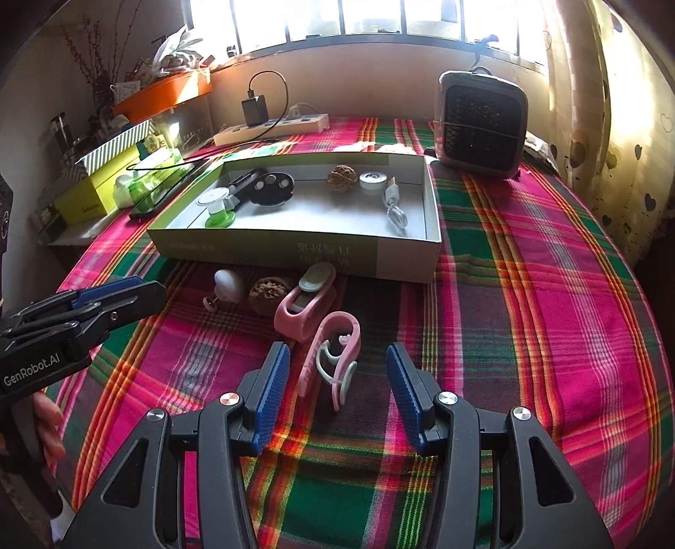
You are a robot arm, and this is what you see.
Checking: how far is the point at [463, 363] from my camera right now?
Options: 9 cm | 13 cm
13 cm
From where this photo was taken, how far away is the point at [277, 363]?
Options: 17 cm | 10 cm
10 cm
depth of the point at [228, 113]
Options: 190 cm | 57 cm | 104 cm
57 cm
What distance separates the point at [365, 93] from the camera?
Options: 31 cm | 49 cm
49 cm
